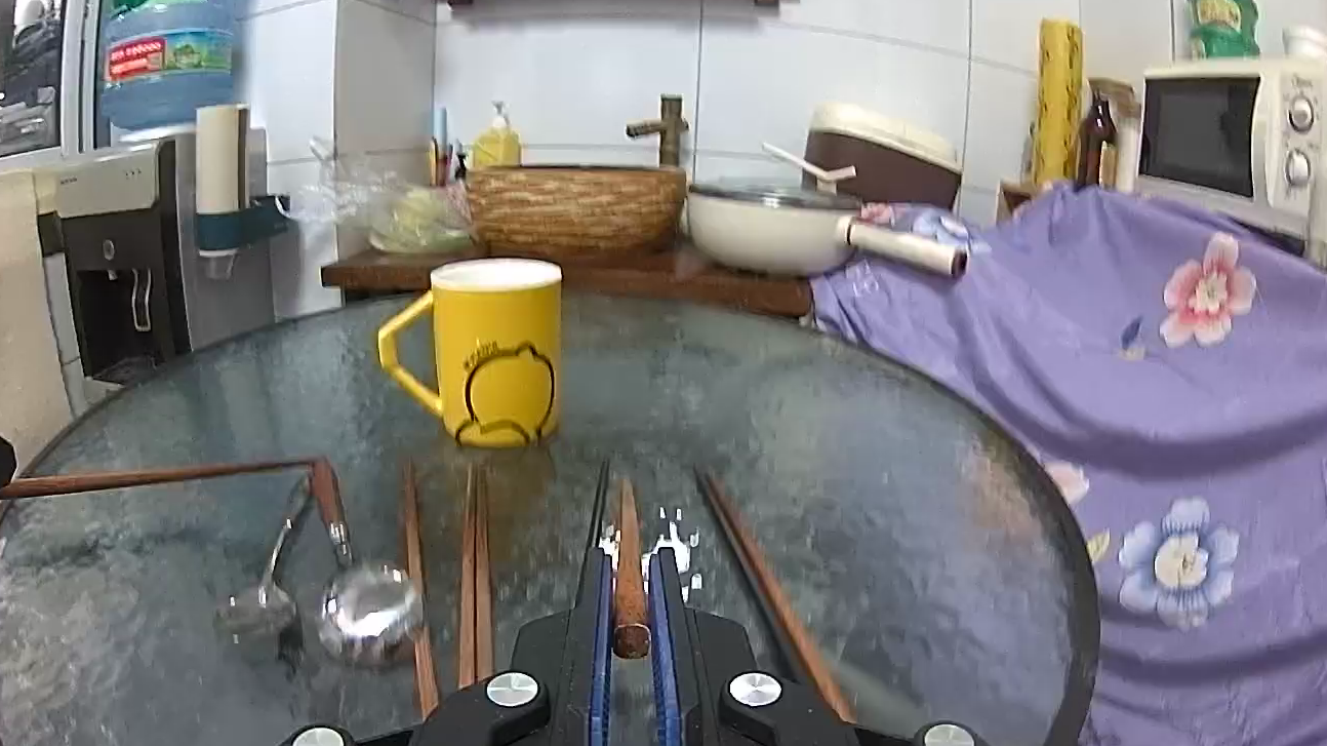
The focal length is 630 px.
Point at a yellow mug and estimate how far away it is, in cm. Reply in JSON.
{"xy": [492, 307], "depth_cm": 37.0}
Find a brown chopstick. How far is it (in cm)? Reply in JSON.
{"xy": [749, 553], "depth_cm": 29.8}
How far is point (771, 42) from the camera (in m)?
1.151
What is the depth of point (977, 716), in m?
0.199
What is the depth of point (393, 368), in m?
0.398
